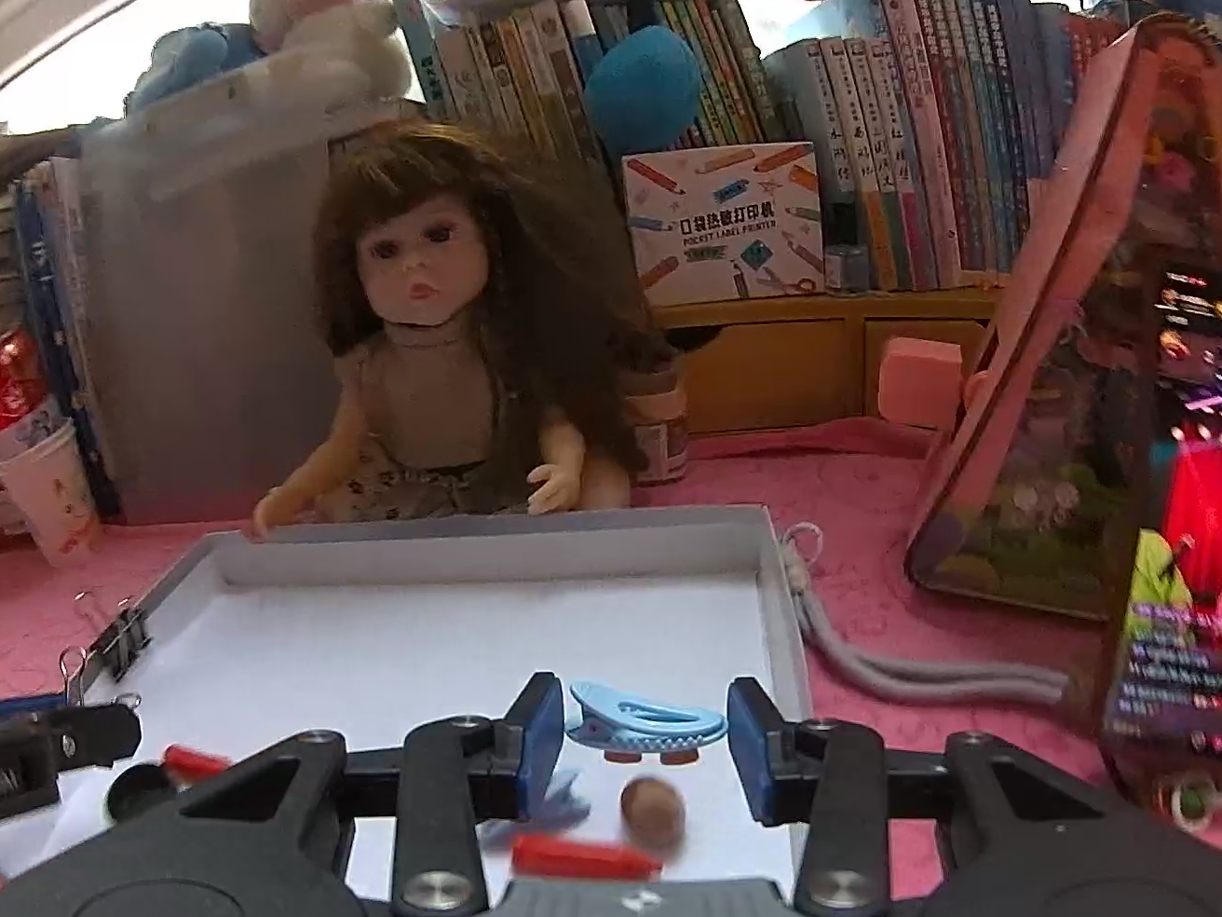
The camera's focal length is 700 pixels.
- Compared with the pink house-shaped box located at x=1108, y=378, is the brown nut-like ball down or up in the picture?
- down
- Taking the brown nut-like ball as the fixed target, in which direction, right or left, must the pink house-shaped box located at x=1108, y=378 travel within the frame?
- left
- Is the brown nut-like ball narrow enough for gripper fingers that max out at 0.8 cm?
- no
